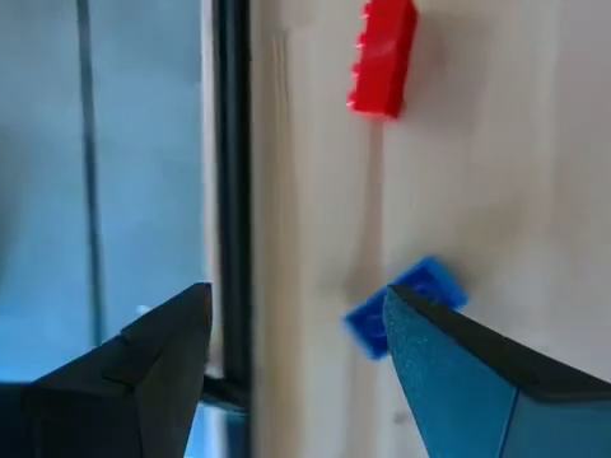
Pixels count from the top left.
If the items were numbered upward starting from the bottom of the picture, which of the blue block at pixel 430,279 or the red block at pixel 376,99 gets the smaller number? the blue block
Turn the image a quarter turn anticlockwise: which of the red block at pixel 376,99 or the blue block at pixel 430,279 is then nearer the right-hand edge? the blue block
